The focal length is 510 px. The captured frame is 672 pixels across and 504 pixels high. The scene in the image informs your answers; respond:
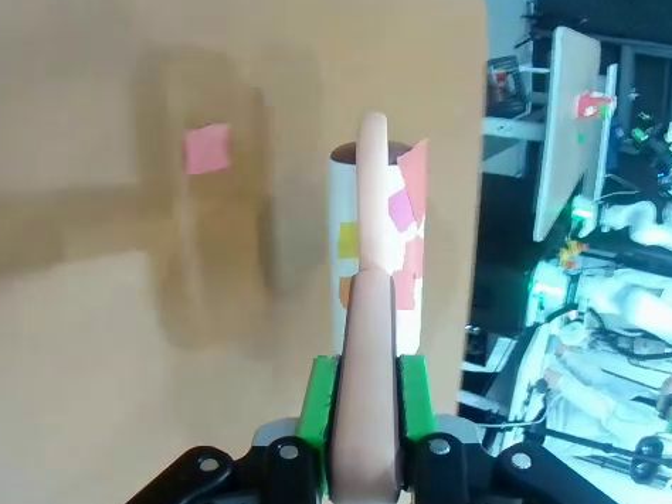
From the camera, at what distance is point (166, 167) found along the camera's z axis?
200 millimetres

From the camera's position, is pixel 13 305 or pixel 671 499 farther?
pixel 671 499

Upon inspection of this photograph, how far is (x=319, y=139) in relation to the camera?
0.286 metres

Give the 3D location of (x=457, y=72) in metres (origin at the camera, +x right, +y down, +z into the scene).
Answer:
(0.109, -0.164, 0.440)

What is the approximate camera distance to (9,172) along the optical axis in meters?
0.142

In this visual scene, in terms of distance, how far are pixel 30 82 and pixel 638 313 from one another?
61.91 inches

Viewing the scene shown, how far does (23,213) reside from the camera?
0.491ft

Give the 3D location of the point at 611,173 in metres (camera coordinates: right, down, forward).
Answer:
(2.300, -0.661, 3.838)

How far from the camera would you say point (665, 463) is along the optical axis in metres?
1.344

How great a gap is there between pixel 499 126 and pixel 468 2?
3.314ft

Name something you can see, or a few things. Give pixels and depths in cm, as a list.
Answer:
- white roll [345, 197]: 20.6 cm
- table [53, 46]: 14.3 cm

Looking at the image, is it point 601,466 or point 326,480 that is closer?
point 326,480

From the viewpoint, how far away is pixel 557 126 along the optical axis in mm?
1287

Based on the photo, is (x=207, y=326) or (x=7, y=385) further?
(x=207, y=326)

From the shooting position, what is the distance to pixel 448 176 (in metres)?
0.467

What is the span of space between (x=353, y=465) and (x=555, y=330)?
1.981m

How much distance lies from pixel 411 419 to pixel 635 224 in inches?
89.94

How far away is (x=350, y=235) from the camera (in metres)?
0.211
